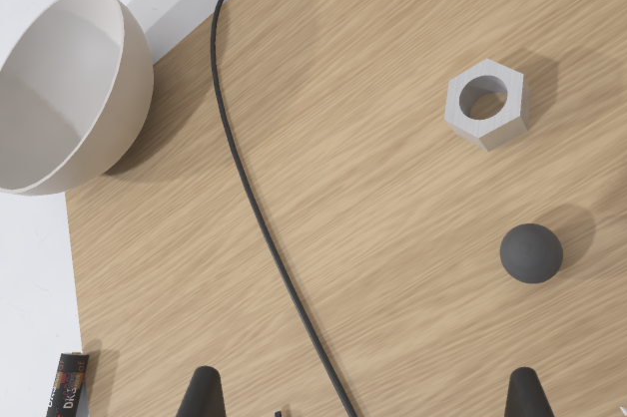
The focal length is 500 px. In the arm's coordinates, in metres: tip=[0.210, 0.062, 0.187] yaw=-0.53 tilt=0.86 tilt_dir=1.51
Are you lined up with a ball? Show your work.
Ball: pixel (531, 253)
Spot straight below the gripper: (479, 379)
Gap right in the picture ≈ 0.033 m
Gap up in the picture ≈ 0.052 m
Picture right, in the arm's axes = (cos(yaw), sin(yaw)) = (cos(-0.53), sin(-0.53)) = (0.863, -0.506)
Picture up, in the arm's axes = (-sin(yaw), cos(yaw)) = (0.506, 0.863)
Move = gap right · picture right + gap up · picture up = 0.033 · (0.863, -0.506) + 0.052 · (0.506, 0.863) = (0.055, 0.028) m
Goal = tip + move = (0.210, 0.062) + (0.055, 0.028) = (0.265, 0.090) m
Distance to move = √(0.055² + 0.028²) = 0.062 m
Lined up (within 0.02 m)? 0.062 ≥ 0.02, so no
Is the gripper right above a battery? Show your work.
Battery: pixel (63, 403)
Spot straight below the gripper: (479, 379)
Gap right in the picture ≈ -0.286 m
Gap up in the picture ≈ -0.022 m
Picture right, in the arm's axes = (cos(yaw), sin(yaw)) = (cos(-0.53), sin(-0.53)) = (0.863, -0.506)
Picture up, in the arm's axes = (-sin(yaw), cos(yaw)) = (0.506, 0.863)
Move = gap right · picture right + gap up · picture up = -0.286 · (0.863, -0.506) + (-0.022) · (0.506, 0.863) = (-0.258, 0.126) m
Goal = tip + move = (0.210, 0.062) + (-0.258, 0.126) = (-0.048, 0.188) m
Distance to move = √((-0.258)² + 0.126²) = 0.287 m
Lined up (within 0.02 m)? 0.287 ≥ 0.02, so no
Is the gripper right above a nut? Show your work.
Nut: pixel (480, 87)
Spot straight below the gripper: (479, 379)
Gap right in the picture ≈ 0.014 m
Gap up in the picture ≈ 0.148 m
Picture right, in the arm's axes = (cos(yaw), sin(yaw)) = (cos(-0.53), sin(-0.53)) = (0.863, -0.506)
Picture up, in the arm's axes = (-sin(yaw), cos(yaw)) = (0.506, 0.863)
Move = gap right · picture right + gap up · picture up = 0.014 · (0.863, -0.506) + 0.148 · (0.506, 0.863) = (0.087, 0.121) m
Goal = tip + move = (0.210, 0.062) + (0.087, 0.121) = (0.297, 0.183) m
Distance to move = √(0.087² + 0.121²) = 0.149 m
Lined up (within 0.02 m)? 0.149 ≥ 0.02, so no
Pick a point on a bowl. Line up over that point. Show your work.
Bowl: pixel (71, 94)
Spot straight below the gripper: (479, 379)
Gap right in the picture ≈ -0.359 m
Gap up in the picture ≈ 0.237 m
Picture right, in the arm's axes = (cos(yaw), sin(yaw)) = (cos(-0.53), sin(-0.53)) = (0.863, -0.506)
Picture up, in the arm's axes = (-sin(yaw), cos(yaw)) = (0.506, 0.863)
Move = gap right · picture right + gap up · picture up = -0.359 · (0.863, -0.506) + 0.237 · (0.506, 0.863) = (-0.190, 0.386) m
Goal = tip + move = (0.210, 0.062) + (-0.190, 0.386) = (0.020, 0.448) m
Distance to move = √((-0.190)² + 0.386²) = 0.430 m
Lined up already (within 0.02 m)? 0.430 ≥ 0.02, so no
